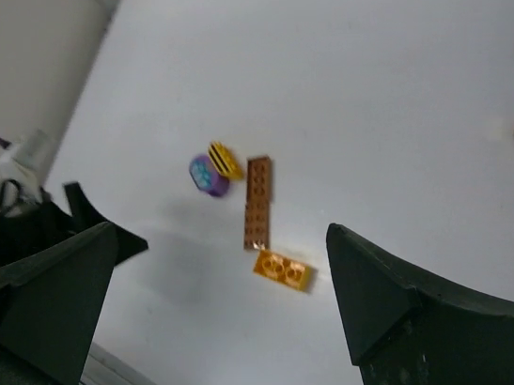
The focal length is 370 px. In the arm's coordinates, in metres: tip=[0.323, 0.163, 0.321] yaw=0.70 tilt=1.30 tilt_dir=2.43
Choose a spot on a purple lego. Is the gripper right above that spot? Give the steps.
Purple lego: at (209, 181)
Where the gripper would land: (378, 295)
Error right in the picture ≈ -0.198 m
Error up in the picture ≈ 0.159 m
Picture right, in the arm's axes = (cos(yaw), sin(yaw)) = (cos(0.70), sin(0.70)) = (0.765, 0.644)
Picture up, in the arm's axes = (-sin(yaw), cos(yaw)) = (-0.644, 0.765)
Move = error right * picture right + error up * picture up = -0.198 * (0.765, 0.644) + 0.159 * (-0.644, 0.765) = (-0.254, -0.006) m
Target = tip + move = (0.323, 0.163) + (-0.254, -0.006) = (0.069, 0.157) m
Distance to move = sqrt((-0.254)^2 + (-0.006)^2) = 0.254 m
Lined up (within 0.02 m)? 0.254 >= 0.02, so no
